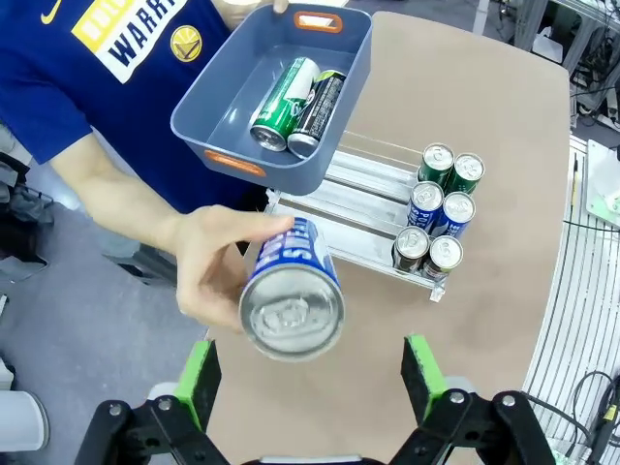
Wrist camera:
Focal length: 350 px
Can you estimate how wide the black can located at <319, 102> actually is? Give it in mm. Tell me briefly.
The black can located at <319, 102> is approximately 34mm in width.
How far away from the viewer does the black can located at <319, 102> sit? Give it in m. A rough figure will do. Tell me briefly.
Along the camera's viewing axis, the black can located at <319, 102> is 0.41m out.
